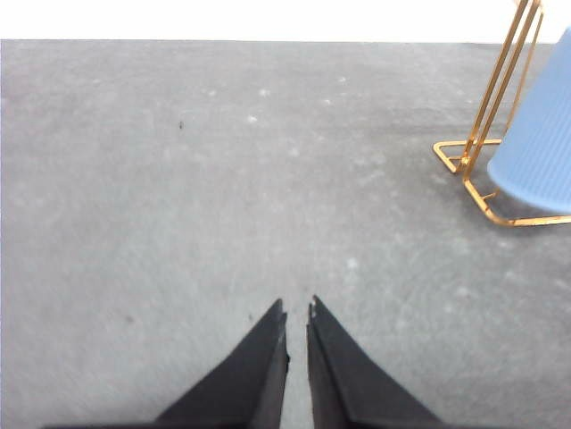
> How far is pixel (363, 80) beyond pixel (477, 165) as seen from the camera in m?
0.154
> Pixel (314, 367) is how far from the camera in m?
0.094
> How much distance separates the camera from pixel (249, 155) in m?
0.400
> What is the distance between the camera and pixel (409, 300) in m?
0.272
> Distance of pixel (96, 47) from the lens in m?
0.610
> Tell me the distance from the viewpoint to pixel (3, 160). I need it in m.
0.373
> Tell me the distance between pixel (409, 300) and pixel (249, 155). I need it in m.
0.211
